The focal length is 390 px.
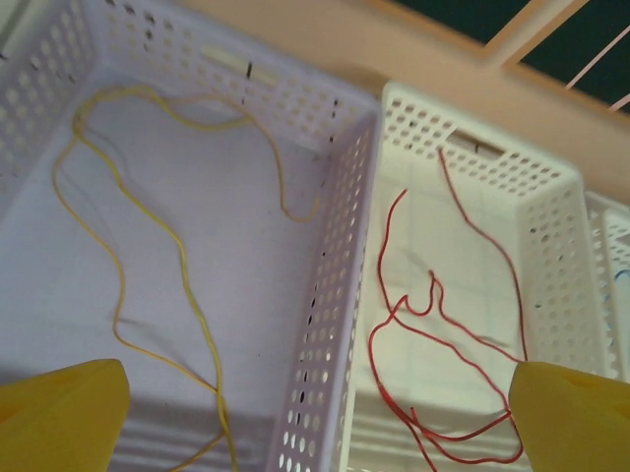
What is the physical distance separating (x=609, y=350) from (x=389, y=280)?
0.214 meters

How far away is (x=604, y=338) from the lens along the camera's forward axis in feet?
1.151

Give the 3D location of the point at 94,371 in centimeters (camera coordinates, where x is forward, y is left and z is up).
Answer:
(8.3, 4.7, -2.9)

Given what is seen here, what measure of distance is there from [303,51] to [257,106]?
0.300ft

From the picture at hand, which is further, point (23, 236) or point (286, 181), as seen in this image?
point (286, 181)

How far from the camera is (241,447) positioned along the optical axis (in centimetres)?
28.6

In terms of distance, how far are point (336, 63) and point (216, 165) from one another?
0.574 ft

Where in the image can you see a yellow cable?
(204,335)

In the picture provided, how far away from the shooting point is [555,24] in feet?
1.158

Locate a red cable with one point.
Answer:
(489, 241)

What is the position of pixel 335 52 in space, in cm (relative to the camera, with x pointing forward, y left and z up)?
(40.1, -2.3, 19.2)

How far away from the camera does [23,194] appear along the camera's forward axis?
285 millimetres

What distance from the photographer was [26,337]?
0.849 feet

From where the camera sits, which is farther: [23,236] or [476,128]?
[476,128]

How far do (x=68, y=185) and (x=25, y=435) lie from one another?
0.940 feet

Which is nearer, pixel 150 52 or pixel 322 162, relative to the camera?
pixel 150 52

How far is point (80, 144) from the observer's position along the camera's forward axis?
314 mm

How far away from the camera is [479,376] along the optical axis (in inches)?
15.10

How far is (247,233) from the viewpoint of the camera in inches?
13.47
